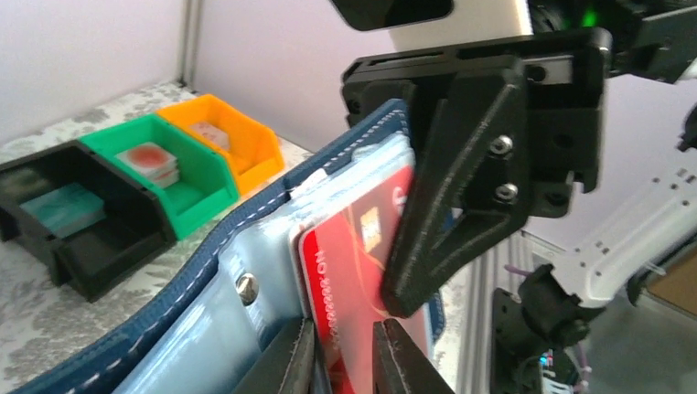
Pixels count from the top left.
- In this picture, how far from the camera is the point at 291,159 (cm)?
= 75.1
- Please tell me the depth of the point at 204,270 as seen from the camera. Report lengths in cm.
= 7.0
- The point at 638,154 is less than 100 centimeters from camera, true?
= yes
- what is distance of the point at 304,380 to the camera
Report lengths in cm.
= 7.4
